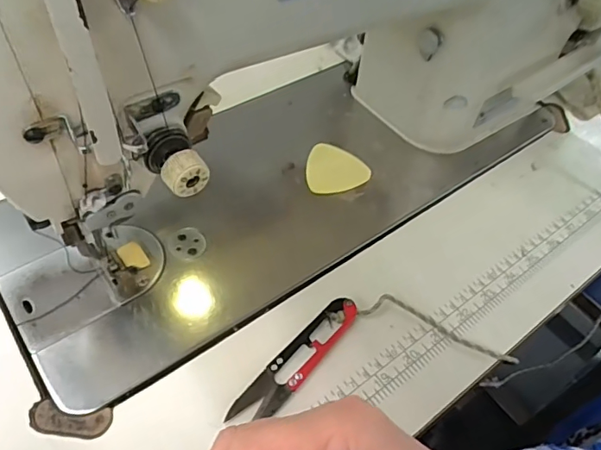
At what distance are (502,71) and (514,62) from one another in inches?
0.55

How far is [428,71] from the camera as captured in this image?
16.07 inches

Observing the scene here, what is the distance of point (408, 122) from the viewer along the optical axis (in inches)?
17.56

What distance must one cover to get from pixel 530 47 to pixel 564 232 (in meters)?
0.152

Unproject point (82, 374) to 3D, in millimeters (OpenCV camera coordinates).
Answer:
(-160, 110, 374)

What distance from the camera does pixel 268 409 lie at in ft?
0.956

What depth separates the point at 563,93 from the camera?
51.6cm

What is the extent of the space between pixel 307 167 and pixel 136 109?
0.206 m

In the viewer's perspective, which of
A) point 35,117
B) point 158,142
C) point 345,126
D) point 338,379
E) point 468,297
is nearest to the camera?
point 35,117

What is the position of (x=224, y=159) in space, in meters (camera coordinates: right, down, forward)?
(-0.062, -0.054, 0.417)

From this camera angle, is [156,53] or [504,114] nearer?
[156,53]

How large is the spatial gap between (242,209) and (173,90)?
0.554 feet

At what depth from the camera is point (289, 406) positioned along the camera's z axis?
0.295 metres

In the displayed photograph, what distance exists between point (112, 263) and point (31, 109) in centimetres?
16.3

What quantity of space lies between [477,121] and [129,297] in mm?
315

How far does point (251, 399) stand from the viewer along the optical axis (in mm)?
295

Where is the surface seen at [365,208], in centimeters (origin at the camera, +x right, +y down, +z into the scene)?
(5.1, -1.3, 39.9)

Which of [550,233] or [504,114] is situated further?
[504,114]

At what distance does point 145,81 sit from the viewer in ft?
0.696

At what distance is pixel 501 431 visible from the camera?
0.955 metres

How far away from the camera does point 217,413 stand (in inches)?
11.35

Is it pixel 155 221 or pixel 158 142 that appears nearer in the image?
pixel 158 142

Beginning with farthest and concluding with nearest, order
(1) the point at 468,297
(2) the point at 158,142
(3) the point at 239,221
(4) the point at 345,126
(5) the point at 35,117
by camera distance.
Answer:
(4) the point at 345,126, (3) the point at 239,221, (1) the point at 468,297, (2) the point at 158,142, (5) the point at 35,117
